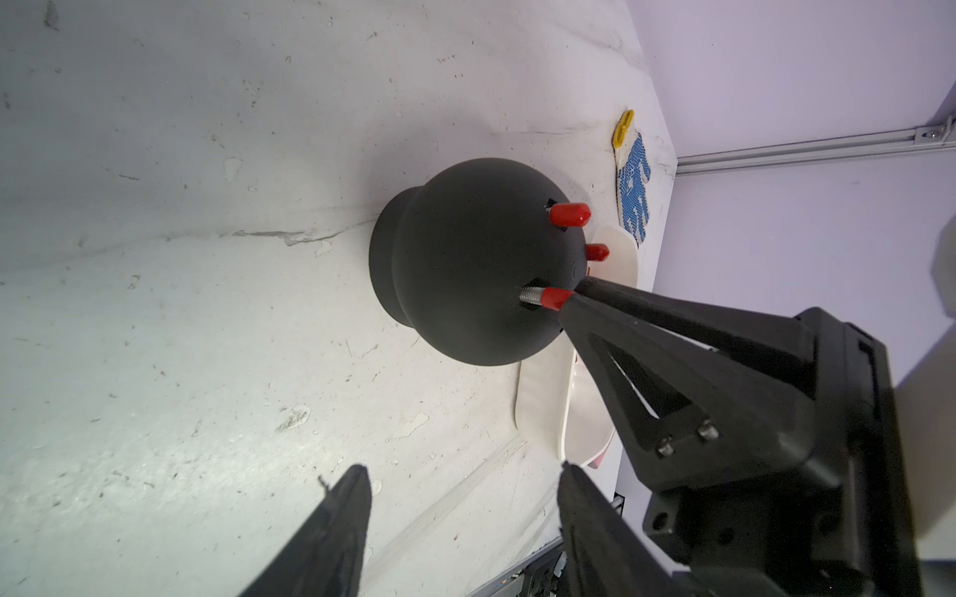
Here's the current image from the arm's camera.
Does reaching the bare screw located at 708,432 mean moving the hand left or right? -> right
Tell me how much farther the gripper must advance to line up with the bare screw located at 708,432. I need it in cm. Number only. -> 1.9
